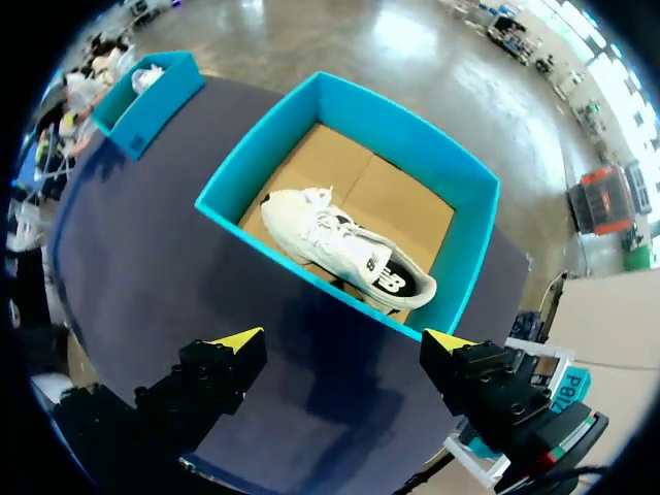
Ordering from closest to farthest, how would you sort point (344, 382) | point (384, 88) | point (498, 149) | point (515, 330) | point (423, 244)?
point (344, 382)
point (423, 244)
point (515, 330)
point (384, 88)
point (498, 149)

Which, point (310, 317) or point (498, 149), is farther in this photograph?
point (498, 149)

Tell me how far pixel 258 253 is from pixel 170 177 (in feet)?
0.96

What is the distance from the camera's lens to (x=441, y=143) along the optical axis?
0.30 meters

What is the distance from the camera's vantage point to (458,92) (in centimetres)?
158.1

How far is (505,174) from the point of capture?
1.51 metres

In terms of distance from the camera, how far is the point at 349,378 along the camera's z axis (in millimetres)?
354

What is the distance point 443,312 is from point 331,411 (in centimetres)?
28.5

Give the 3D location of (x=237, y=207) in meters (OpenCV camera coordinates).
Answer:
(-0.179, -0.077, 0.327)

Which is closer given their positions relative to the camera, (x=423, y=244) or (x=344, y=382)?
(x=344, y=382)

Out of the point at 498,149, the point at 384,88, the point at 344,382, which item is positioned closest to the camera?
the point at 344,382

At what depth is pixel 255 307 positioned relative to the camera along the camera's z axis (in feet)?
1.14

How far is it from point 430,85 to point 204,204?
7.482 feet

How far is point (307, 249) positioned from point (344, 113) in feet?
0.86

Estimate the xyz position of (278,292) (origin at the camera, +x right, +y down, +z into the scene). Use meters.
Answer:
(-0.113, 0.067, 0.358)

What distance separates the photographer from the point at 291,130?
33.4 centimetres

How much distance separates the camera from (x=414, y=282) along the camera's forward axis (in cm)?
34.1

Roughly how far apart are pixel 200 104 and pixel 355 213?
0.52 metres

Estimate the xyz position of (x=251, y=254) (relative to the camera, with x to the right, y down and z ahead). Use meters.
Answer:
(-0.165, 0.001, 0.358)

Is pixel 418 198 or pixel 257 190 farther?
pixel 418 198

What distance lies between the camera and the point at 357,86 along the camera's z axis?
0.27m

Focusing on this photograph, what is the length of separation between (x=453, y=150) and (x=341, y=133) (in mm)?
226

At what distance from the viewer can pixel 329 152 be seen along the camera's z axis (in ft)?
1.30
